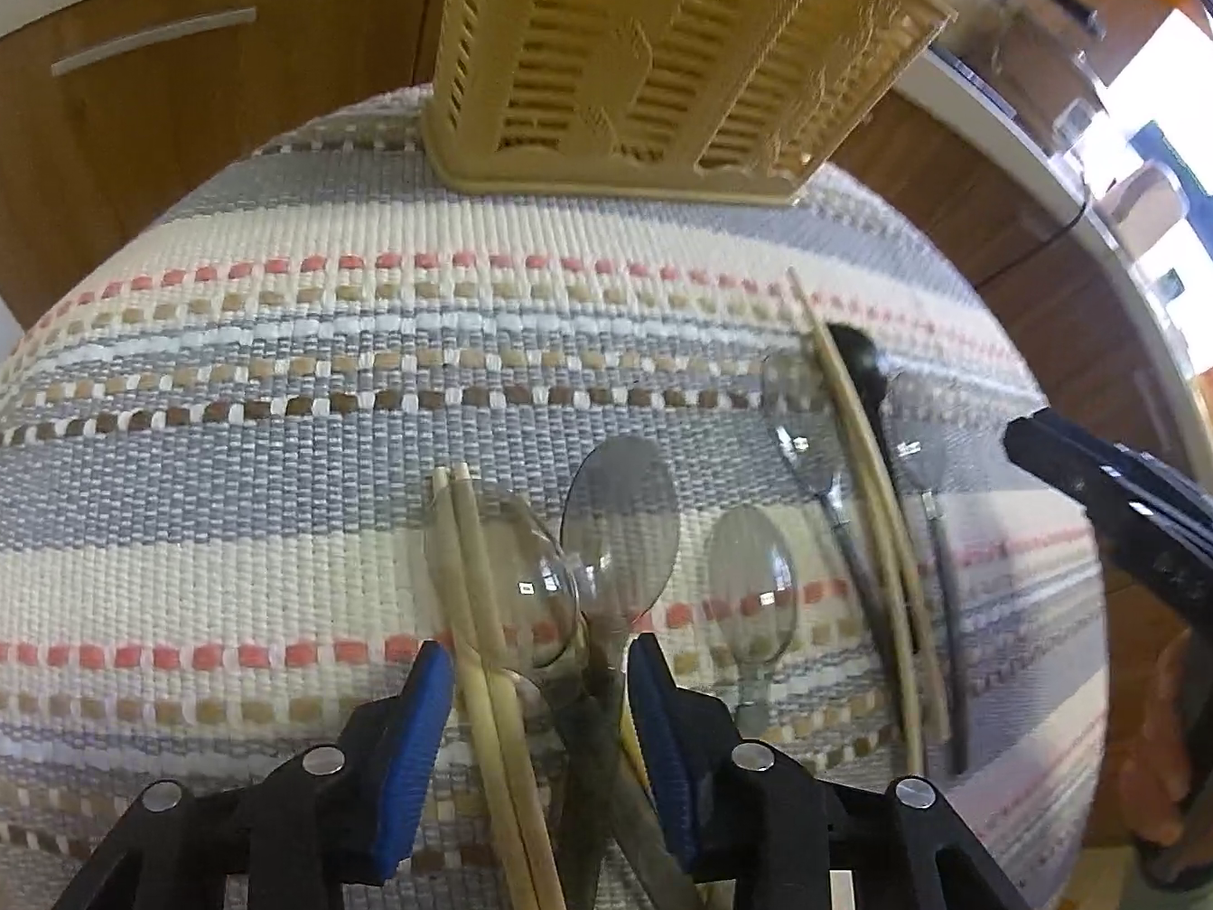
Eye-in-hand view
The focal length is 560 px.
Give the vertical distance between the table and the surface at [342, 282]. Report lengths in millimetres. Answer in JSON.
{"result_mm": 0}
